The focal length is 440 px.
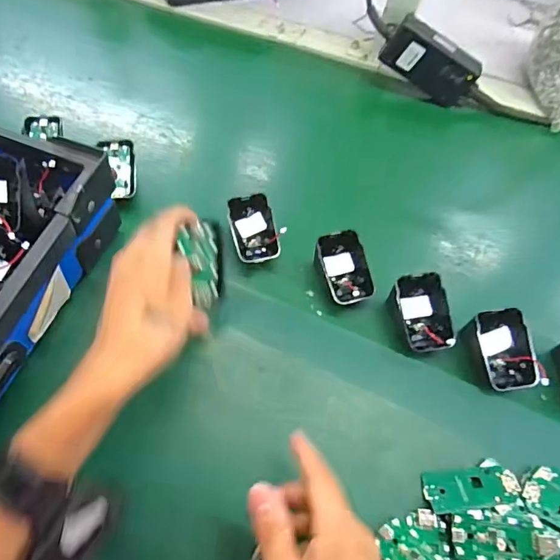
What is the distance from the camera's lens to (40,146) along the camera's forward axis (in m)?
0.379

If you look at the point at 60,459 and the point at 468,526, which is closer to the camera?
the point at 60,459

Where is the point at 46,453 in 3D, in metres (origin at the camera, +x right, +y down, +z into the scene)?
(-0.147, 0.109, 0.248)

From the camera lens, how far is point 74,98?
56.1 centimetres

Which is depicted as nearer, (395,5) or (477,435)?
(477,435)

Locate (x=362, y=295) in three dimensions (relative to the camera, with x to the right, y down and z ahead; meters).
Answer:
(0.074, 0.017, 0.444)

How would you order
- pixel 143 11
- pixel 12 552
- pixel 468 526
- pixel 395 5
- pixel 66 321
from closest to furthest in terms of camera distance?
pixel 12 552
pixel 468 526
pixel 66 321
pixel 395 5
pixel 143 11

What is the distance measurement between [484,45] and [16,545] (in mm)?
850

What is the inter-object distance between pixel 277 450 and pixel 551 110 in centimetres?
54.9

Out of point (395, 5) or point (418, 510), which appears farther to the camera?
point (395, 5)

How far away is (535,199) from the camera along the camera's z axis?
2.451 feet

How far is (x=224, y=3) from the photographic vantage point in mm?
720

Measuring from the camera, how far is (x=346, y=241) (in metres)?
0.445

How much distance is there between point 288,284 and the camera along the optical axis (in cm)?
46.0

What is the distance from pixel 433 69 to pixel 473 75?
1.83 inches

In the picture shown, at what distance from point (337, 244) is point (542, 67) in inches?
15.50

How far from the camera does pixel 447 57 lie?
1.954ft

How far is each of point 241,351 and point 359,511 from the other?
158 millimetres

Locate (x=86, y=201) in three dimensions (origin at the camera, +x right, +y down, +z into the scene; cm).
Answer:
(-16.9, -6.8, 36.6)

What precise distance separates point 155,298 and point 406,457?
0.242m

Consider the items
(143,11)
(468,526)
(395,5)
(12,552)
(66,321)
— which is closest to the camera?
(12,552)

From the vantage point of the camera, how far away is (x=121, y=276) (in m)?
0.304

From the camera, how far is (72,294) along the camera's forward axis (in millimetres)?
395
